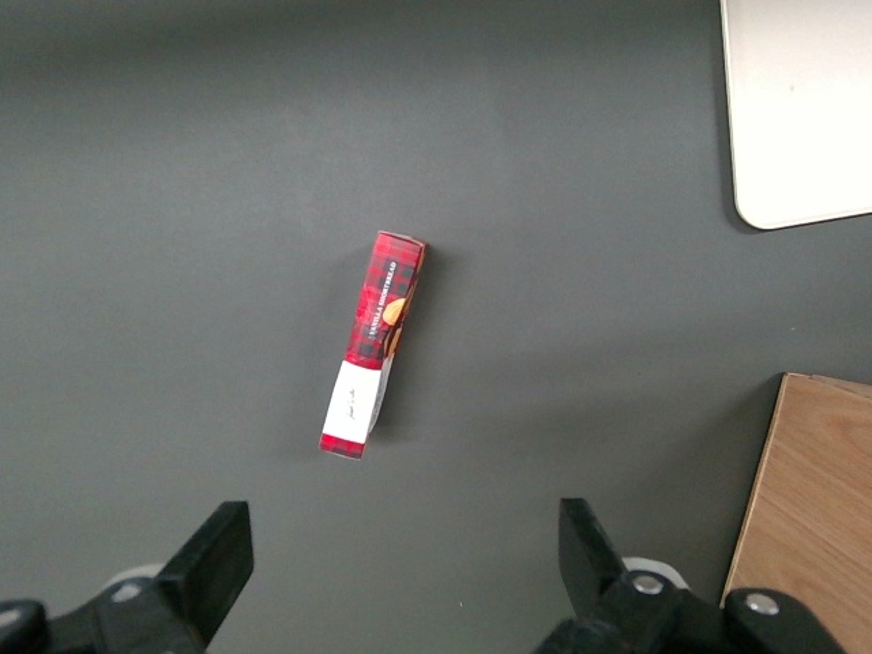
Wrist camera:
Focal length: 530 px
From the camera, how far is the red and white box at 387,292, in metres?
0.474 m

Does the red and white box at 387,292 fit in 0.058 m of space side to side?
yes

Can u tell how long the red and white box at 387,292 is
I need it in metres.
0.216 m

